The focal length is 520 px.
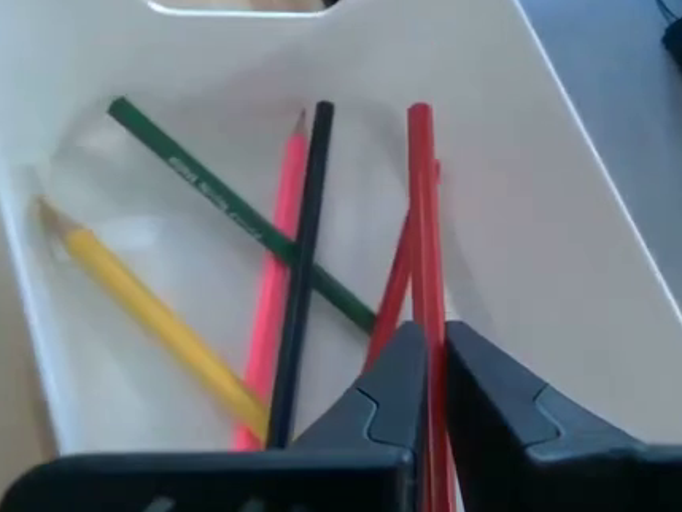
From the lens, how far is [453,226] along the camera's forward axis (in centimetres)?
18.0

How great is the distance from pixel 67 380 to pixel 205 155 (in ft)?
0.250

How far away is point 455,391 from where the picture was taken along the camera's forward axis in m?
0.087

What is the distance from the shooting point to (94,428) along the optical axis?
14.1 centimetres

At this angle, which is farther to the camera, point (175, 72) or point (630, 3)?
point (630, 3)

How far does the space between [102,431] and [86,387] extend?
1.3 cm

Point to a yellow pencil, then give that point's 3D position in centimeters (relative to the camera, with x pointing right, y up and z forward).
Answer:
[151, 309], at (-5.3, -1.5, 15.3)

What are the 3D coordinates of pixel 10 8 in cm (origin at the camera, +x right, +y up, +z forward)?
(-6.7, 5.0, 11.1)

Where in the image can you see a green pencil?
(237,212)

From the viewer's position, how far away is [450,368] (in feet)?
0.295

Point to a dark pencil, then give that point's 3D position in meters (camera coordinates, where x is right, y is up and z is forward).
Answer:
[301,271], at (-0.012, -0.005, 0.160)

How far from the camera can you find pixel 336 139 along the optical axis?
19.4 cm

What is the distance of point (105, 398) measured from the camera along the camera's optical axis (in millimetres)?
145

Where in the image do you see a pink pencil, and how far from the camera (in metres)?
(274, 287), 0.166 metres

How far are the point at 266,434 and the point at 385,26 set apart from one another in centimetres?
12.9

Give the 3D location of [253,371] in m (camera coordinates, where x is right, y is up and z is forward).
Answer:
(-0.026, -0.035, 0.159)

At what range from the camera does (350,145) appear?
0.195 m

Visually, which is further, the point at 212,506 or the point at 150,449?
the point at 150,449

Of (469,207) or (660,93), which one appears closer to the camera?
(469,207)

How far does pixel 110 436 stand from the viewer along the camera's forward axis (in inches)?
5.58

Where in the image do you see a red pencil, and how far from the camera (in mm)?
[418,221], 109 mm

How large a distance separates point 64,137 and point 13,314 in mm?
51
